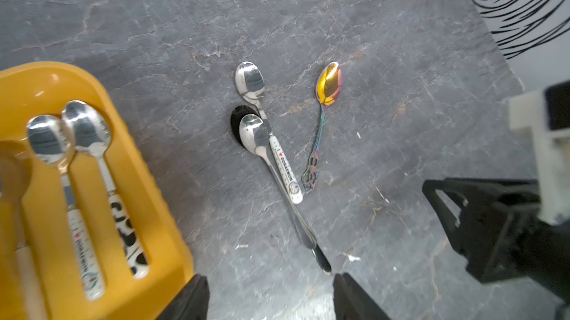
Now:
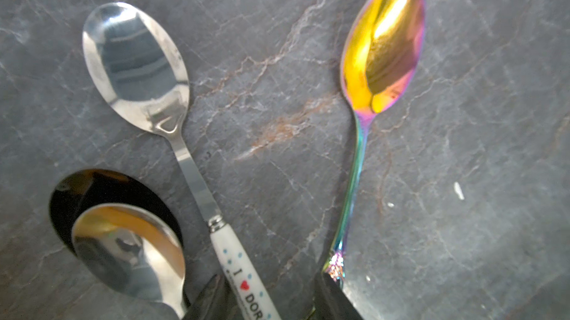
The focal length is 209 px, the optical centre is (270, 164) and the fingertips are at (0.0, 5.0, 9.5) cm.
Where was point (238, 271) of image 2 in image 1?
[278, 149]
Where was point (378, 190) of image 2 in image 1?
[329, 131]
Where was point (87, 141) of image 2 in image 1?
[227, 104]
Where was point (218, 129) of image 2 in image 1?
[273, 105]
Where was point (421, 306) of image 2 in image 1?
[347, 174]
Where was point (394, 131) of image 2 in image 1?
[335, 112]
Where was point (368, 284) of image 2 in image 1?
[327, 164]
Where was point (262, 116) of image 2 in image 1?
[288, 103]
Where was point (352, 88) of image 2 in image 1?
[320, 96]
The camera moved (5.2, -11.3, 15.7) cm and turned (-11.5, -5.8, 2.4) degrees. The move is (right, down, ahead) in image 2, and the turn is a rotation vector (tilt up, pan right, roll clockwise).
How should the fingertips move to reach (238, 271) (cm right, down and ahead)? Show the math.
Match in image 1: (278, 149)
Lens distortion: small
With the camera's turn undone = (278, 149) rotated by (11.5, 5.8, -2.4) degrees = (299, 104)
Disparity in y = 104 - 271 = -167 px
Pixels from centre = 104 - 164 = -60 px
Depth = (focal length * move down - pixels from centre * move ahead) / disparity = (209 * (-11.3) - (-60) * 15.7) / (-167) = (-2361.7 - (-942)) / (-167) = -1419.7 / (-167) = 8.5 cm
Right of the camera ~ -1.3 cm
Down from the camera ~ 4.1 cm
Offset = (right, down, depth) - fingertips = (-1.3, 4.1, 8.5) - (0.0, 5.0, 9.5) = (-1.3, -0.9, -1.0) cm
Between the fingers? maybe
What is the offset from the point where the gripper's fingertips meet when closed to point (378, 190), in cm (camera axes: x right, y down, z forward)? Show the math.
Match in image 1: (329, 131)
Lens distortion: small
With the camera's turn undone = (329, 131) rotated by (11.5, 5.8, -2.4) degrees = (354, 81)
Disparity in y = 81 - 190 = -109 px
Pixels from centre = 81 - 164 = -83 px
Depth = (focal length * move down - pixels from centre * move ahead) / disparity = (209 * (-11.3) - (-83) * 15.7) / (-109) = (-2361.7 - (-1303.1)) / (-109) = -1058.6 / (-109) = 9.7 cm
Right of the camera = (x - centre x) * depth / focal length = (378 - 270) * 9.7 / 209 = 5.0 cm
Down from the camera = (y - centre y) * depth / focal length = (190 - 164) * 9.7 / 209 = 1.2 cm
Offset = (right, down, depth) - fingertips = (5.0, 1.2, 9.7) - (0.0, 5.0, 9.5) = (5.0, -3.8, 0.2) cm
Between the fingers? no
